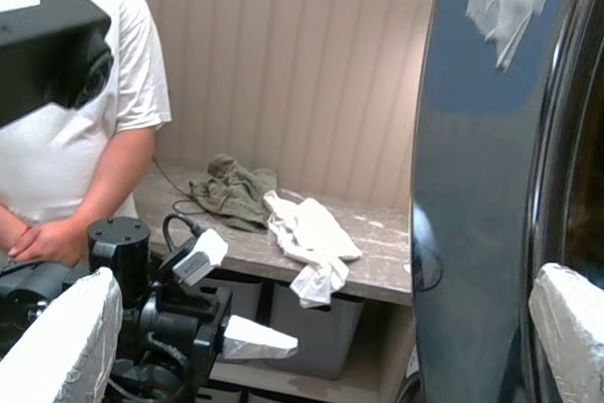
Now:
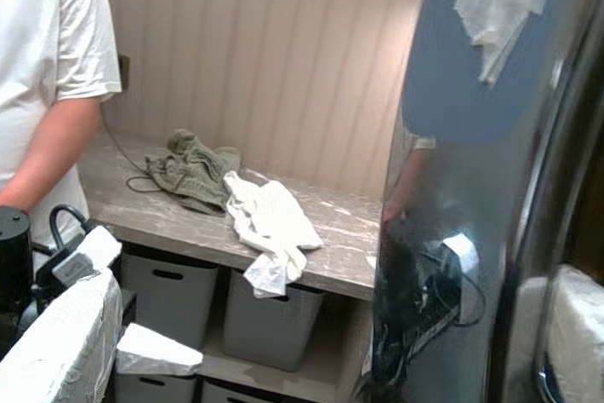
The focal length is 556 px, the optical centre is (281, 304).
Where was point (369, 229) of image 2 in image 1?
[403, 239]
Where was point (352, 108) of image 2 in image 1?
[381, 127]
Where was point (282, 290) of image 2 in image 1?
[327, 298]
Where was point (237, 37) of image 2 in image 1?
[270, 66]
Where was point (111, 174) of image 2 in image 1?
[158, 199]
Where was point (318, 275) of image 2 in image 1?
[360, 284]
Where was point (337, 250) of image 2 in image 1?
[375, 259]
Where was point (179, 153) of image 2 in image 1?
[219, 177]
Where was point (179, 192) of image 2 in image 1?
[223, 213]
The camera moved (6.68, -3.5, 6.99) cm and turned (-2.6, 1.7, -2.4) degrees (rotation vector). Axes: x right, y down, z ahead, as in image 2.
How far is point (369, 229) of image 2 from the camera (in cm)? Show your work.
Same point in image 1: (403, 239)
Lens distortion: small
With the camera's turn undone = (403, 239) rotated by (2.6, -1.7, 2.4) degrees = (390, 219)
Disparity in x = 390 - 369 = 21 px
Pixels from centre = 390 - 281 = 109 px
Depth = (focal length * move right - pixels from centre * move ahead) / disparity = (556 * 6.68 - 109 * 6.99) / 21 = (3714.08 - 761.91) / 21 = 2952.17 / 21 = 140.6 cm
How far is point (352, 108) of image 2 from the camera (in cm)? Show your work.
Same point in image 1: (381, 127)
Lens distortion: small
With the camera's turn undone = (381, 127) rotated by (2.6, -1.7, 2.4) degrees = (373, 104)
Disparity in x = 373 - 352 = 21 px
Pixels from centre = 373 - 281 = 92 px
Depth = (focal length * move right - pixels from centre * move ahead) / disparity = (556 * 6.68 - 92 * 6.99) / 21 = (3714.08 - 643.08) / 21 = 3071 / 21 = 146.2 cm
